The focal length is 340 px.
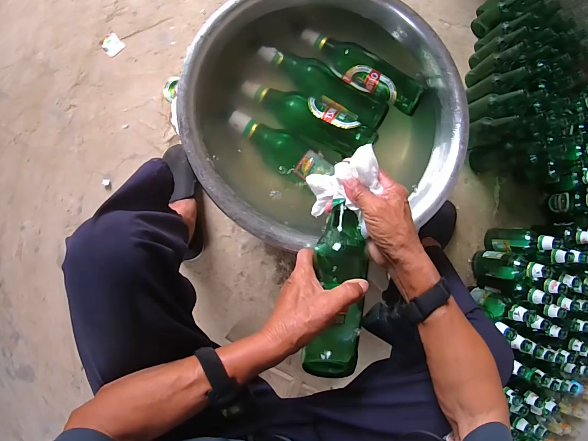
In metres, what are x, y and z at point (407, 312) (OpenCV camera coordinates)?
(0.129, 0.105, 0.364)

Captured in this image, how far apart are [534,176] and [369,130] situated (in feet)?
2.465

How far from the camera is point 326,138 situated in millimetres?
531

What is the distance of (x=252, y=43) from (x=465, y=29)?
0.782 metres

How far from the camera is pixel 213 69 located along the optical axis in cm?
48.3

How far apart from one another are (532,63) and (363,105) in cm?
66.0

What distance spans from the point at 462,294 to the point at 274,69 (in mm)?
506

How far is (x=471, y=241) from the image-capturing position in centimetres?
86.7

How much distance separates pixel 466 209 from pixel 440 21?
588 mm

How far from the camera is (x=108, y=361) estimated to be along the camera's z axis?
299 millimetres

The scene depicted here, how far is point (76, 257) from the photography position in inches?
10.96

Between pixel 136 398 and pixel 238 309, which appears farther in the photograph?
pixel 238 309

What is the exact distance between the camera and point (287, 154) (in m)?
0.534

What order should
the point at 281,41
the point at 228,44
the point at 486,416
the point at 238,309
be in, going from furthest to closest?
1. the point at 238,309
2. the point at 281,41
3. the point at 228,44
4. the point at 486,416

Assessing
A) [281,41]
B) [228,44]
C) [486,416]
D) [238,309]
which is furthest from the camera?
[238,309]

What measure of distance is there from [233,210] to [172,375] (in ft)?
0.777

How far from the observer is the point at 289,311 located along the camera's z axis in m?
0.354

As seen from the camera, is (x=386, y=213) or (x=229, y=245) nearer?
(x=386, y=213)

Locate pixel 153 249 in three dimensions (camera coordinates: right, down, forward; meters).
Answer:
(-0.137, 0.029, 0.314)

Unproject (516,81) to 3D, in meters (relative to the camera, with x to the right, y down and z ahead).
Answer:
(0.558, -0.332, 0.661)

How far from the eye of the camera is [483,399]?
0.295m

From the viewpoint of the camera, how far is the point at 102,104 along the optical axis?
0.710 meters
